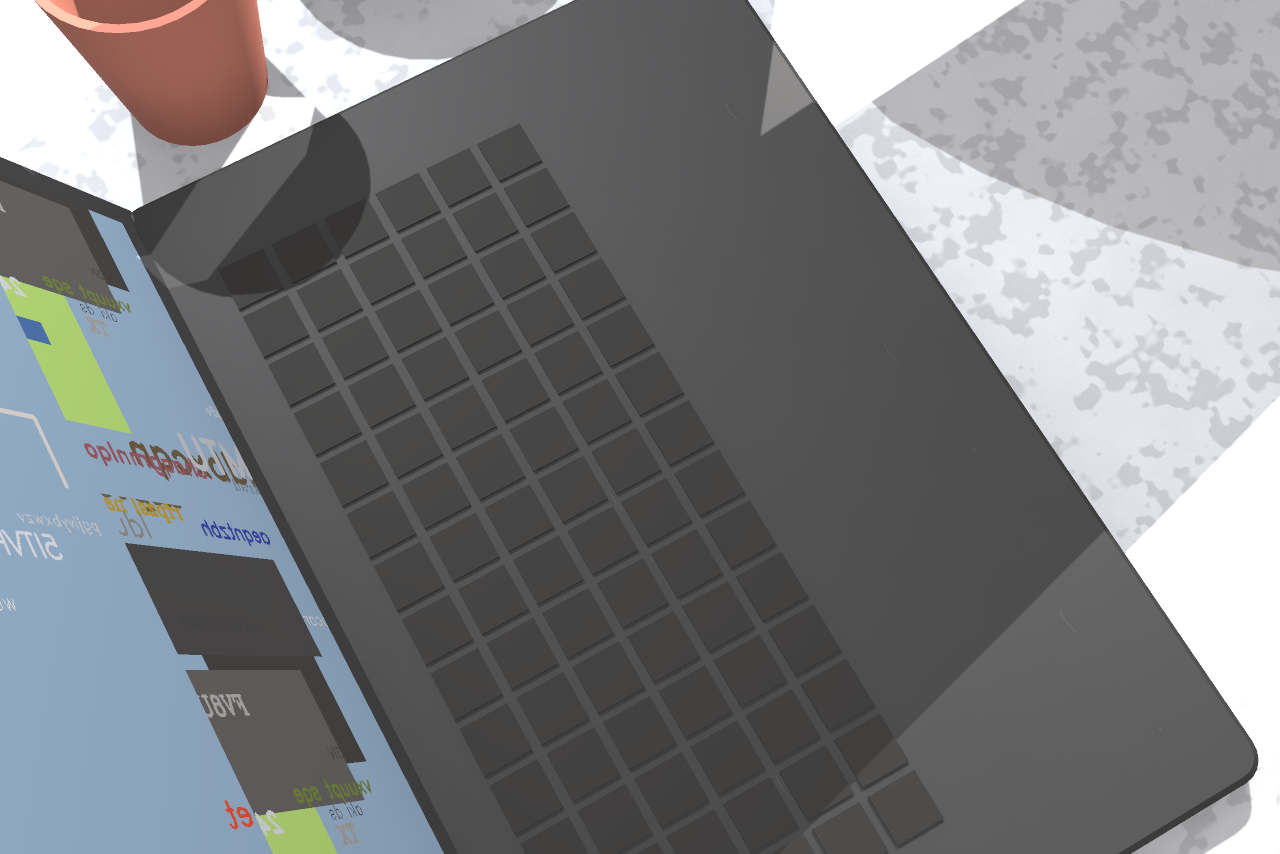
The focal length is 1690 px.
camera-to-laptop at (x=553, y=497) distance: 52.5 centimetres
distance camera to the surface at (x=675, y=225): 55.8 centimetres
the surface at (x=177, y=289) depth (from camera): 55.0 centimetres
